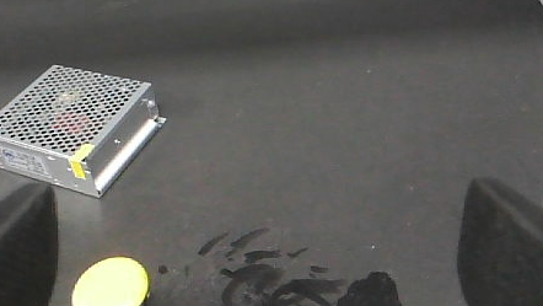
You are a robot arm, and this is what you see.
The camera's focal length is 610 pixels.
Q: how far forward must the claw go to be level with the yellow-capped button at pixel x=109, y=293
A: 151 mm ahead.
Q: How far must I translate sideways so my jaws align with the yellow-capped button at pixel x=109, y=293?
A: Best guess: 75 mm to the left.
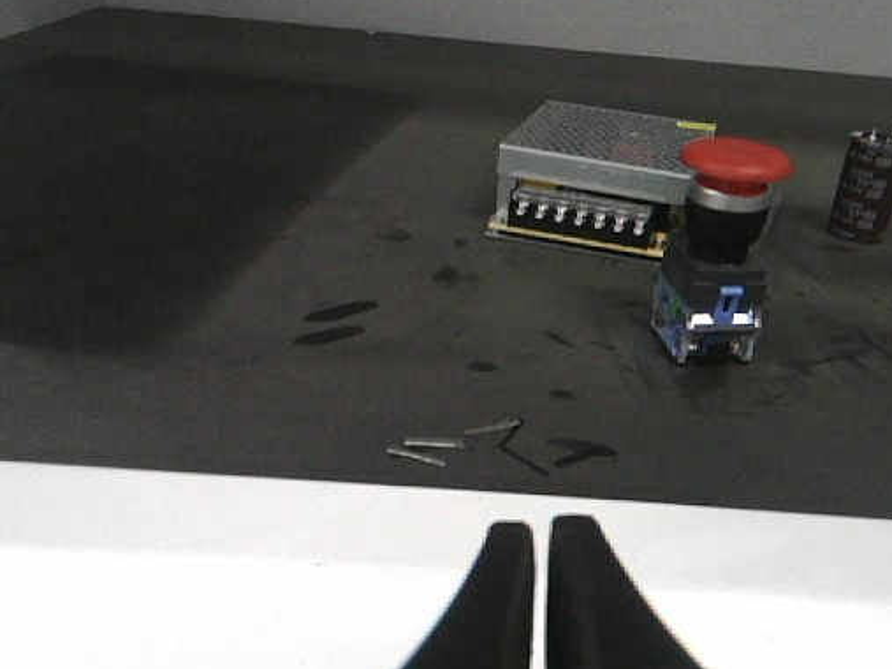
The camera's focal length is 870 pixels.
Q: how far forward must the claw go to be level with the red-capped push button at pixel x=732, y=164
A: 196 mm ahead.
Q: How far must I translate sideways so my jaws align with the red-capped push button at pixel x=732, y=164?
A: Best guess: 68 mm to the right.
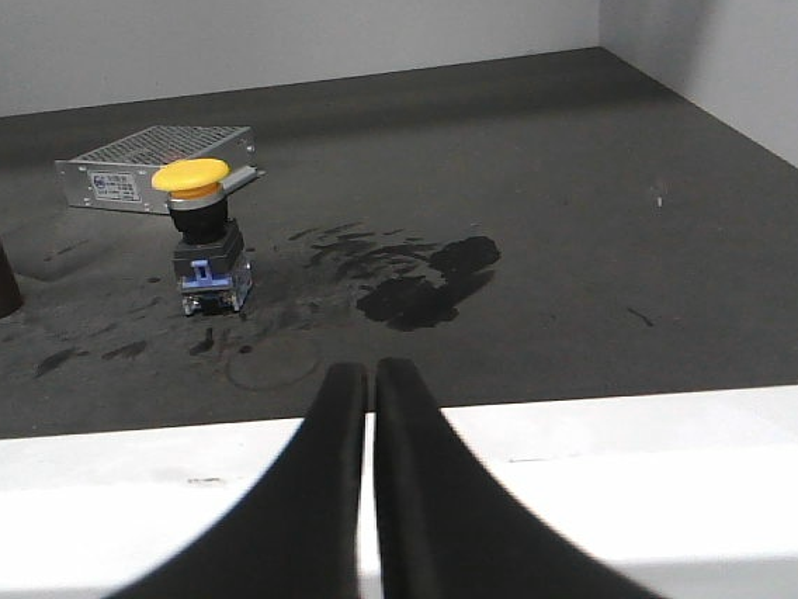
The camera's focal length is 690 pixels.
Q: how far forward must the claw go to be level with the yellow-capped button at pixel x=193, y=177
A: 228 mm ahead.
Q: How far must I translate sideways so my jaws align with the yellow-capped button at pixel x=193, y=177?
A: Best guess: 83 mm to the left.
